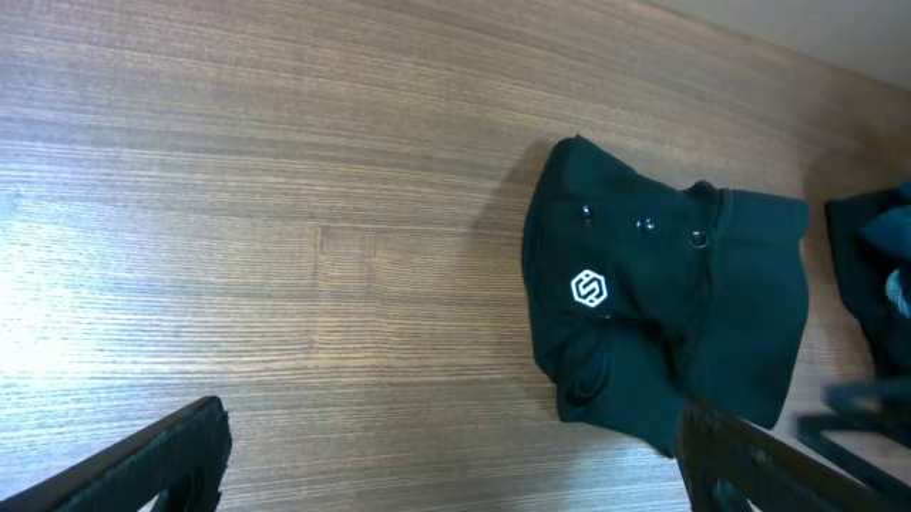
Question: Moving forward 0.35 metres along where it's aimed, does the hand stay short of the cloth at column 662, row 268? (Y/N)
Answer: N

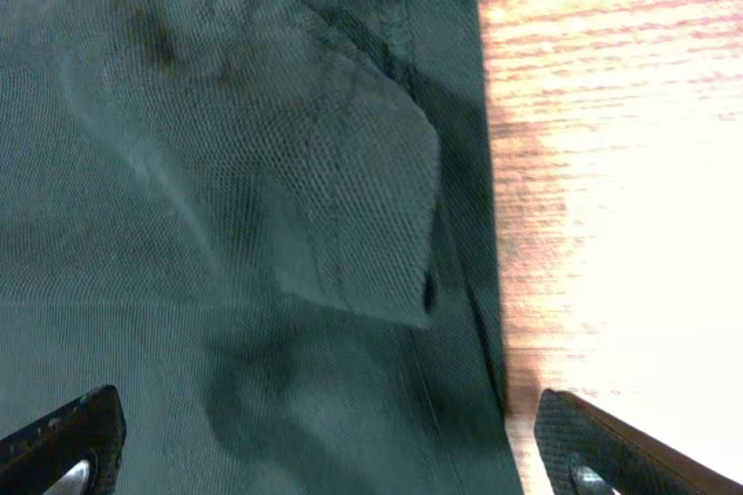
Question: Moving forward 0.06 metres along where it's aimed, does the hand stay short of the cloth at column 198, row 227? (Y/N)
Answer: N

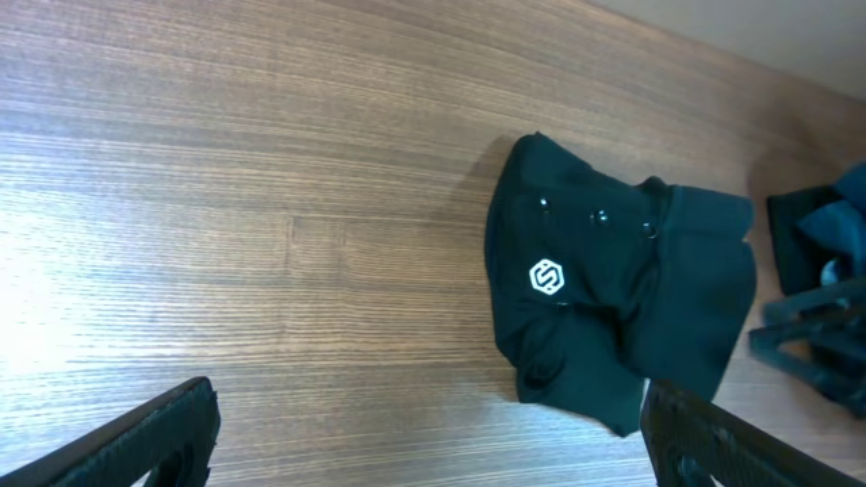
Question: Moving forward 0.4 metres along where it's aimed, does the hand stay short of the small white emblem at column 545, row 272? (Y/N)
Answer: N

